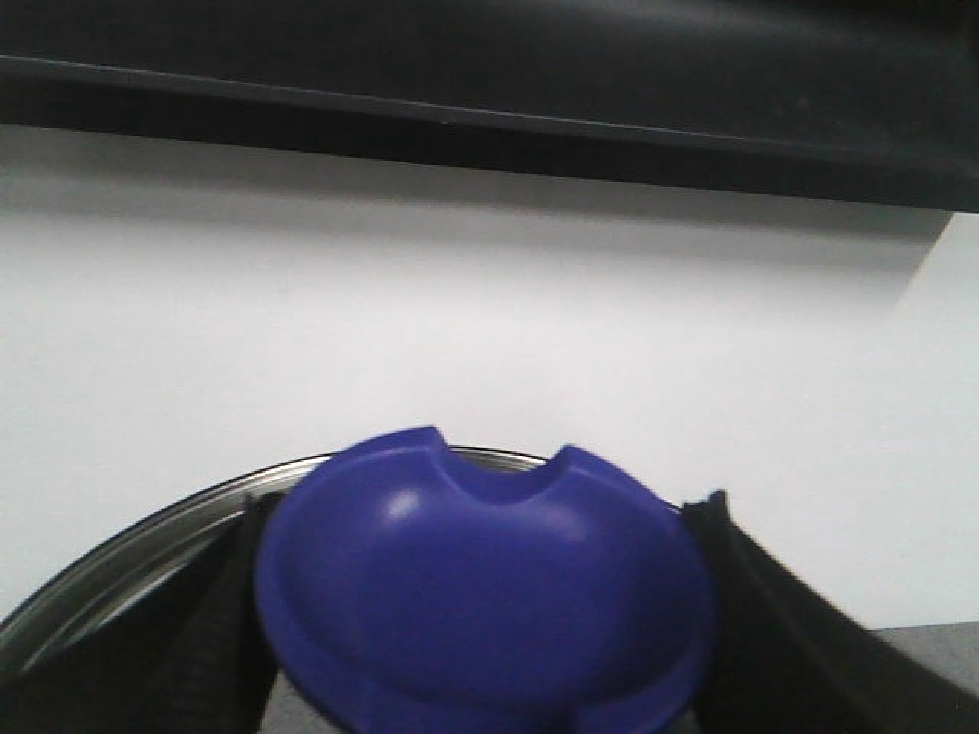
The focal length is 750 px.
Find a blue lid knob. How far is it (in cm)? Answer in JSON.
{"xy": [444, 595], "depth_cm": 10.7}
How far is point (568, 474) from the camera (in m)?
0.118
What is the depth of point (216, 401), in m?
0.373
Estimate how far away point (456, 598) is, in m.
0.107
